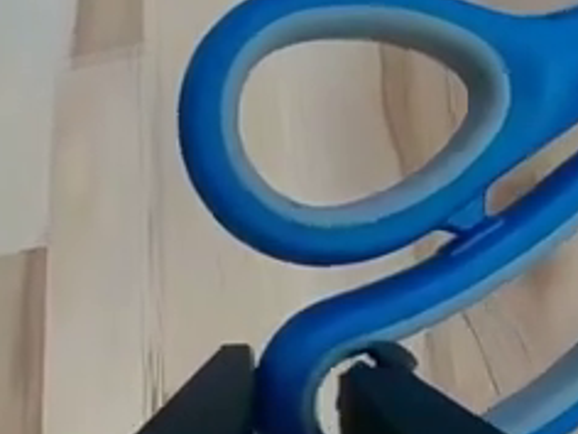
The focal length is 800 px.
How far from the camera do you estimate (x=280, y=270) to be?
24.3 cm

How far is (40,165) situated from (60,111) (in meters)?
0.021

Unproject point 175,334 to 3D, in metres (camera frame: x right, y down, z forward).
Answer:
(-0.036, 0.037, 0.247)

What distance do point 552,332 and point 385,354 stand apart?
0.130m

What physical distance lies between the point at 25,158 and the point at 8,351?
0.232 ft

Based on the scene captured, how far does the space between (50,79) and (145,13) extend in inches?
1.70

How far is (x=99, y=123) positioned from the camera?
0.280 meters

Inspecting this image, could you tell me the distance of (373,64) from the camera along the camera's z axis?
256 millimetres

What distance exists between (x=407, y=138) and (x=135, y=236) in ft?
0.304

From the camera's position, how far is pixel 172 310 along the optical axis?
9.83 inches

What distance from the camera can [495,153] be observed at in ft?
0.342

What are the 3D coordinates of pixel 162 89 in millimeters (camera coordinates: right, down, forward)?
(-44, -44, 276)

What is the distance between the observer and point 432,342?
224 millimetres

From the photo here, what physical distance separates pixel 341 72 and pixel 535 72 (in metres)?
0.155

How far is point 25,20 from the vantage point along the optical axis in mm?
306

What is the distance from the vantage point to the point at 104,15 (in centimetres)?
29.4

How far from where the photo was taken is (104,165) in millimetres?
274

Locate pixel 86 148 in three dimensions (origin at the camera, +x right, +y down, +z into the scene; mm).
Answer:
(-72, -24, 278)
